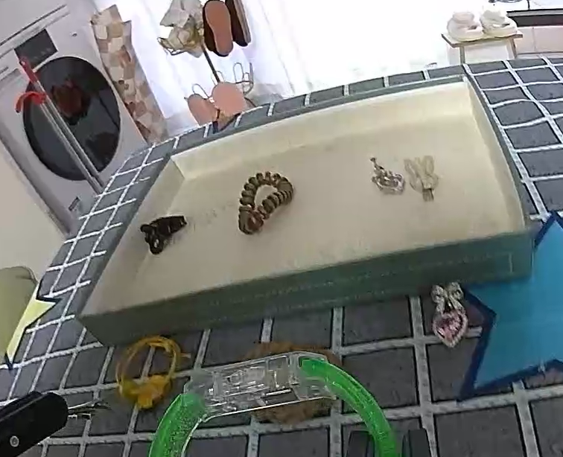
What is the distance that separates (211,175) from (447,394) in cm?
31.8

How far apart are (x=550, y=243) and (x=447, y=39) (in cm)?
159.5

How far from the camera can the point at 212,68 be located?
194.5 centimetres

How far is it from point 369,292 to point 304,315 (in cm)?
4.2

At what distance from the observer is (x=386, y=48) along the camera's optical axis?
1.80 meters

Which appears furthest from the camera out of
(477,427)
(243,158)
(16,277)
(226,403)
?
(16,277)

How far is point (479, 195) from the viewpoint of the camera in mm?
278

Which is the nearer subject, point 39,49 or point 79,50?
point 39,49

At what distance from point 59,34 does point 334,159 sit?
1.67m

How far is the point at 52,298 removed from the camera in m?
0.41

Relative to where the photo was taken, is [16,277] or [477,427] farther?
[16,277]

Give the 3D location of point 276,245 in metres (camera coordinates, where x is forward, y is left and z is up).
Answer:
(0.312, 0.003, -0.012)

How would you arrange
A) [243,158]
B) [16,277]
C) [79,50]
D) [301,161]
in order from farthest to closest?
[79,50] > [16,277] > [243,158] > [301,161]

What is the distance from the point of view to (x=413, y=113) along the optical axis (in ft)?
1.23

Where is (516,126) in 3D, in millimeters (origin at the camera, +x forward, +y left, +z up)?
(330, -182, 90)

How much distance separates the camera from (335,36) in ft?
5.95

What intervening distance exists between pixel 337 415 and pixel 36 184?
154.1 cm

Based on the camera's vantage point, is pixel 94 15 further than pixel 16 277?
Yes

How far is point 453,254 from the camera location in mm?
212

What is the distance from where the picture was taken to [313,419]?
20.4 cm

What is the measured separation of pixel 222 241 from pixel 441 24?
1.72 meters

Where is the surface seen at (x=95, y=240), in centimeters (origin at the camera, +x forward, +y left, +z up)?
(45.7, 19.6, -0.4)

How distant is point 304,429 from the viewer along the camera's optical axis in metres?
0.20
